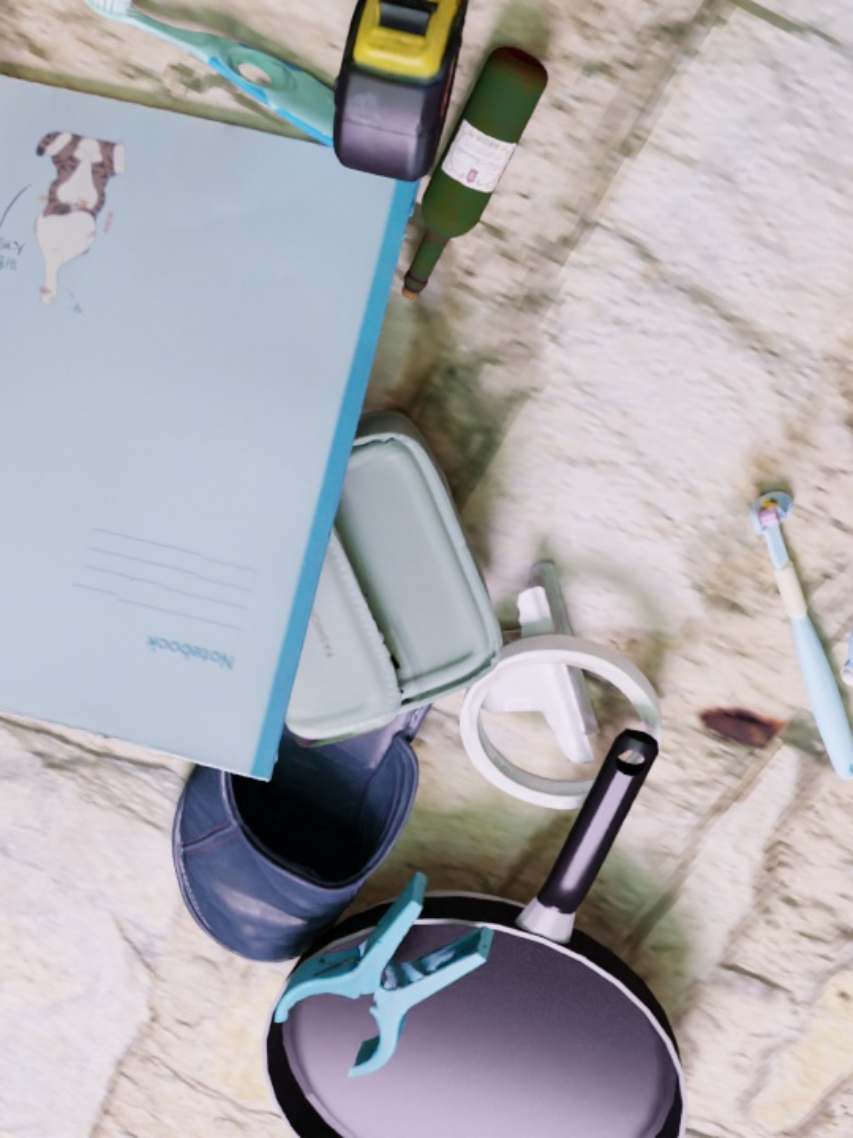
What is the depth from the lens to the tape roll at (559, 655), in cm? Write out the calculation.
Edges: (484, 778), (624, 656)
True size across the view ≈ 8.7 cm
Apparent size = √((624 − 484)² + (778 − 656)²) = 186 px
Focal length ≈ 1450 px
Depth = focal length × true size / apparent size = 1450 × 8.7 / 186 = 67.8 cm
